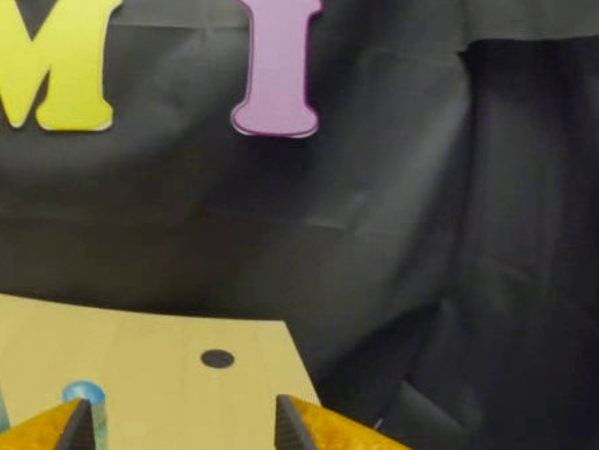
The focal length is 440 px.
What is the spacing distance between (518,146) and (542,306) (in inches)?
15.02

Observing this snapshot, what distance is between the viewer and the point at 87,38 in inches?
24.85

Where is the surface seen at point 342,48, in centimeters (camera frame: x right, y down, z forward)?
(10.2, -38.7, 76.1)

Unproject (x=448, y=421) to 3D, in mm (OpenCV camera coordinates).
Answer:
(420, 557, 927)

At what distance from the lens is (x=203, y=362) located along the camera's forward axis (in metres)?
0.642

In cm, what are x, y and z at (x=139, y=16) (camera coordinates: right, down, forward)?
(-27.3, -44.3, 64.6)

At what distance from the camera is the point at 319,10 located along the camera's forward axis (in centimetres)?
71.3

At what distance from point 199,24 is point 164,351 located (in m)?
0.664

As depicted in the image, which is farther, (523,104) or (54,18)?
(523,104)

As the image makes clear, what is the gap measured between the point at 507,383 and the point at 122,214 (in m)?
0.931

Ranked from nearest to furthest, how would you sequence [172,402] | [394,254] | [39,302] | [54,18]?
[172,402], [54,18], [39,302], [394,254]

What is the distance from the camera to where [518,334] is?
31.97 inches

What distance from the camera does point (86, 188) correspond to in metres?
0.689

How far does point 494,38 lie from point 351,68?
0.392 metres

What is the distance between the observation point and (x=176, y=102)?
0.683 metres

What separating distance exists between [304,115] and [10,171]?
0.574 meters

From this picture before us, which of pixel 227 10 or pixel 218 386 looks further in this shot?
pixel 227 10

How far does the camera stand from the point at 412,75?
2.753ft

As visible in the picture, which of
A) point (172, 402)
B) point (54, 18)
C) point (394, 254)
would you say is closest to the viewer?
point (172, 402)

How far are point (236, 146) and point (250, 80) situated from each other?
0.452 feet

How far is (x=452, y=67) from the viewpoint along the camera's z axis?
874 millimetres

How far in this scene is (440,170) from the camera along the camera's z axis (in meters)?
0.894

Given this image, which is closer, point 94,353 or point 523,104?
point 94,353
